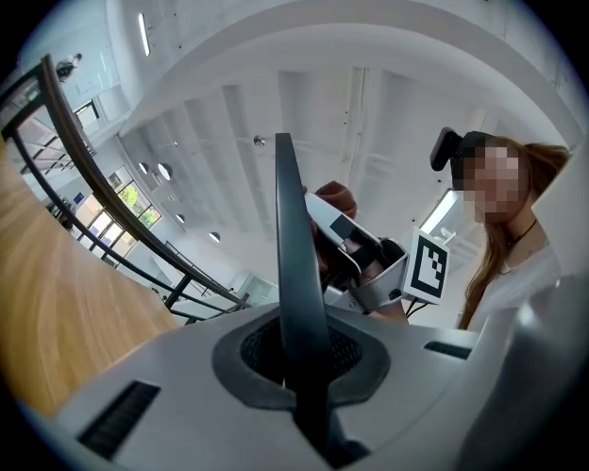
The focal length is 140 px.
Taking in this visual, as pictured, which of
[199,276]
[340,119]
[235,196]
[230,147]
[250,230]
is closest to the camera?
[199,276]

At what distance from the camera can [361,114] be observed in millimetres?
1627

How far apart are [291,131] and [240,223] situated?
4.34 metres

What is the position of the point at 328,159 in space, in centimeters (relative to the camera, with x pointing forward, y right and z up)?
(249.1, 65.7, 146.1)

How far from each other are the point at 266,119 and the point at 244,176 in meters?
1.89

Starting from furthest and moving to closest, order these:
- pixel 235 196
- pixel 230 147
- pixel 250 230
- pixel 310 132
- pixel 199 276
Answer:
pixel 250 230, pixel 235 196, pixel 230 147, pixel 310 132, pixel 199 276

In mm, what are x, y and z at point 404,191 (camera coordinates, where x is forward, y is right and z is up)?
(2174, 2014, 809)

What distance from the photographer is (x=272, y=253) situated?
614.7cm

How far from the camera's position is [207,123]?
2928 mm

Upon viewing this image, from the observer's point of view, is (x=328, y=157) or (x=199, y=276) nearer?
(x=199, y=276)

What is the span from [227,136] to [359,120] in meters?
3.13

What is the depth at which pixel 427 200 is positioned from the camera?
2032 millimetres

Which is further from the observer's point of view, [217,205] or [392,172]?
[217,205]

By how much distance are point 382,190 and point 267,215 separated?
141.11 inches

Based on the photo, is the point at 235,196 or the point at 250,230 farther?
the point at 250,230

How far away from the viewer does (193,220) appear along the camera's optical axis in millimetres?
6578

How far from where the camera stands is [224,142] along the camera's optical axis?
126.89 inches

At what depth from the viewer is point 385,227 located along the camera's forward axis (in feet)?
9.68

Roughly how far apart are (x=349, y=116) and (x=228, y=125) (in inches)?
110.97

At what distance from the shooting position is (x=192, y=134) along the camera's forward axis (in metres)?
3.29

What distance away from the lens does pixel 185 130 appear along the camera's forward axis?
10.666ft

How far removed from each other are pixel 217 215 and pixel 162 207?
3229mm

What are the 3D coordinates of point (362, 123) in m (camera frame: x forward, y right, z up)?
(1.729, 1.052, 1.728)
